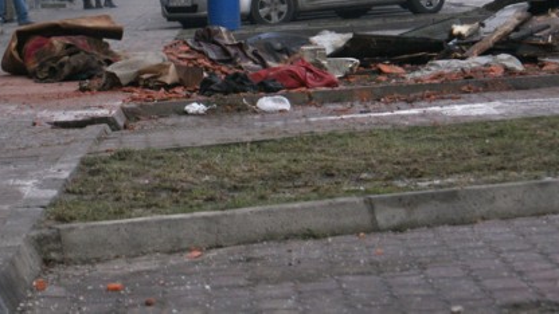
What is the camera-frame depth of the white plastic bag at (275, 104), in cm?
1078.1
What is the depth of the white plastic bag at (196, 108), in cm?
1074.2
